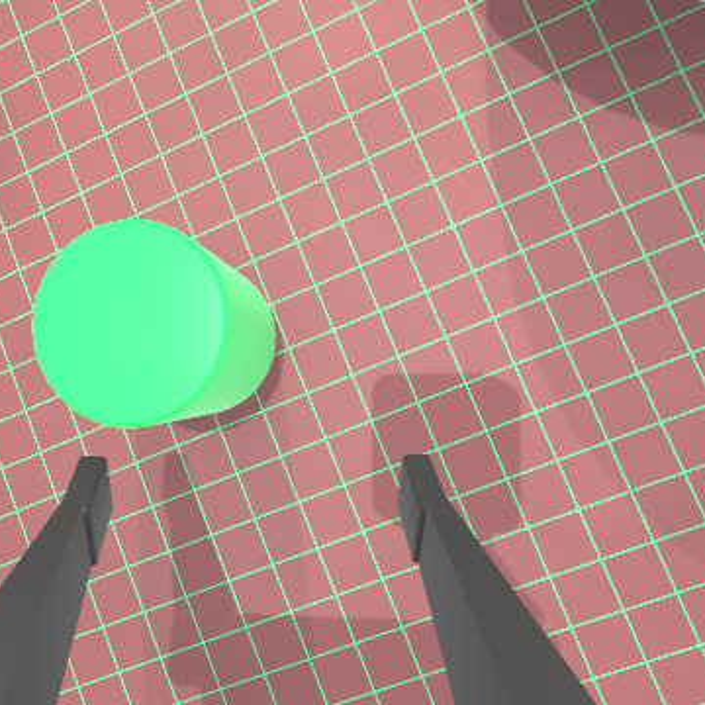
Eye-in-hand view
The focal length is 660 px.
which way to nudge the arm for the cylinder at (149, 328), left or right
left

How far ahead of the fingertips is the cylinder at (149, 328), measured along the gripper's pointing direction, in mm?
approx. 8 mm

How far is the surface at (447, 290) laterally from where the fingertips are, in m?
0.06 m right

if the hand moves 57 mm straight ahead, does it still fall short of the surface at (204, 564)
no

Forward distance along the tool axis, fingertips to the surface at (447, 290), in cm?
approx. 6 cm

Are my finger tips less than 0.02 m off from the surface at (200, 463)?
no

